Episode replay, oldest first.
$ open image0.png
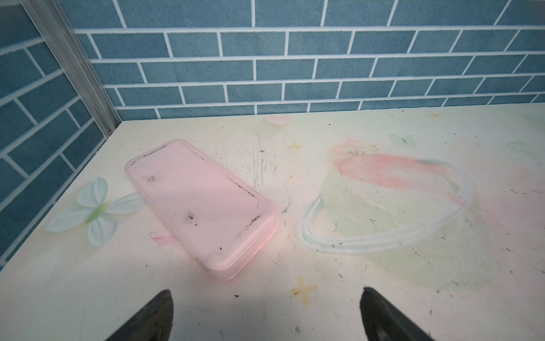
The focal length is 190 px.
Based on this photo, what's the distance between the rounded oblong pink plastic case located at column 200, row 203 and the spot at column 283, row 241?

about 9.8cm

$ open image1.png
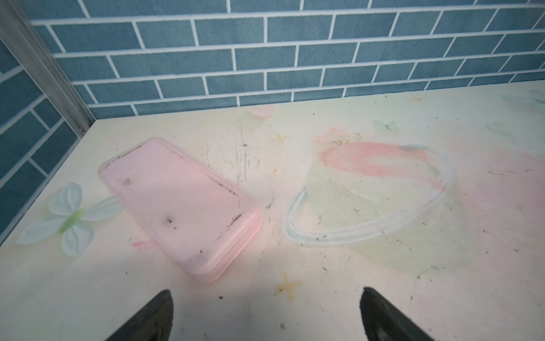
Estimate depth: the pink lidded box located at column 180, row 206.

about 19.7cm

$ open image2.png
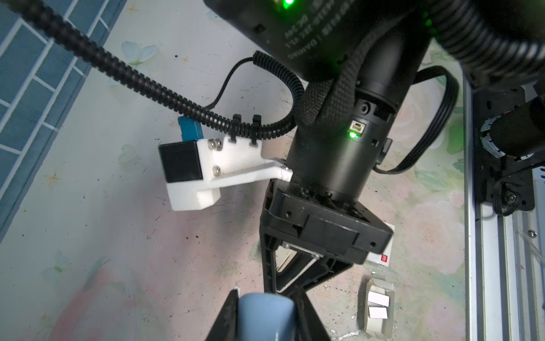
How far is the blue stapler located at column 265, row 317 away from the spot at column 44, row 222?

about 44.8cm

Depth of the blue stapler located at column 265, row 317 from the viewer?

about 7.0cm

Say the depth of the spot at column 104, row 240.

about 30.7cm

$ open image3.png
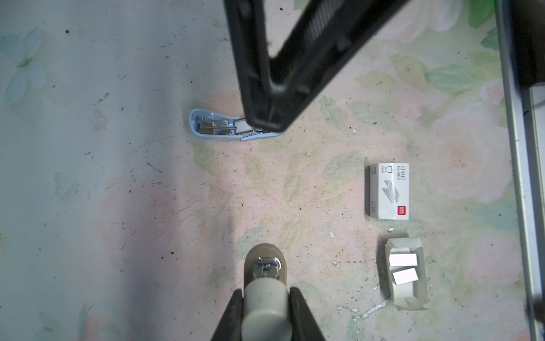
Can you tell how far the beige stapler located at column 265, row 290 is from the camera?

about 8.4cm

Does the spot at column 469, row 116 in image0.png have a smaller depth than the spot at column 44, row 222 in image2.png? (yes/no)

no

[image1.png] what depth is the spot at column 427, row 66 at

about 44.0cm

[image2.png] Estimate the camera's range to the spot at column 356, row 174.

about 11.6cm

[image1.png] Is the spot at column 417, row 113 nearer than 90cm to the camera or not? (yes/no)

yes

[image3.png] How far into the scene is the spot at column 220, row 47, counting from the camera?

about 24.5cm

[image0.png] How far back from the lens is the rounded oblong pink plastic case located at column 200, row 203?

about 20.5cm

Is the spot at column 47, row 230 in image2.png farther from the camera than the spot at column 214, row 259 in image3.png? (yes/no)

yes

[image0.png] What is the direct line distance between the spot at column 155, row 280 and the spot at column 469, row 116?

about 62.0cm

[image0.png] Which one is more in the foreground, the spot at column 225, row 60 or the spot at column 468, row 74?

the spot at column 225, row 60

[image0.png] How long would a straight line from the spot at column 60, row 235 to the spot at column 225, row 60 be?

about 34.8cm

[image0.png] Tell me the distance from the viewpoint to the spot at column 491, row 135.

about 35.6cm

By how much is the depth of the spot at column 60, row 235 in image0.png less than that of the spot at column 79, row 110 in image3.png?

5.9cm

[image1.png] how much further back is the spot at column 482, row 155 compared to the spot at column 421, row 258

about 10.0cm

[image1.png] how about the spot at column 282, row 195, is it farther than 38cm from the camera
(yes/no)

no

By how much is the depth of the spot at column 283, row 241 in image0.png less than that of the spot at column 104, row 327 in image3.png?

5.2cm

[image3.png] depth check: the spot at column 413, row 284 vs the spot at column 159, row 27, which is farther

the spot at column 159, row 27

